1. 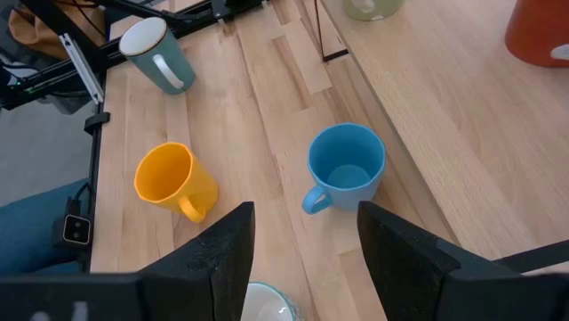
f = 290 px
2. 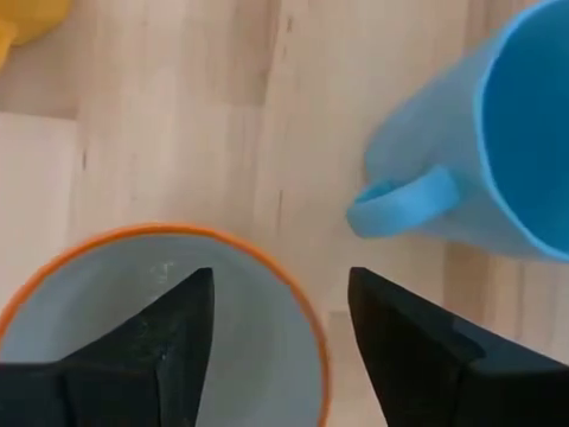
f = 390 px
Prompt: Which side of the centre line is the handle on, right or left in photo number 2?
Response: Right.

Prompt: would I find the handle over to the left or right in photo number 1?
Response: Left.

